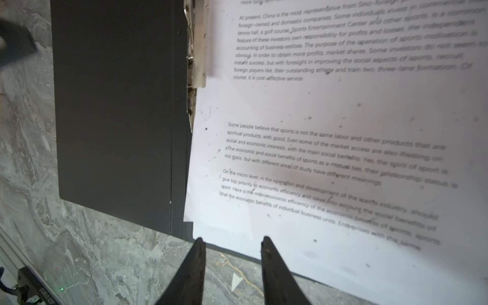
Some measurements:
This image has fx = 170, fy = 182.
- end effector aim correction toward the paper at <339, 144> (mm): right: 78, then up: 36
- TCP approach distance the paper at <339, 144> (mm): 48
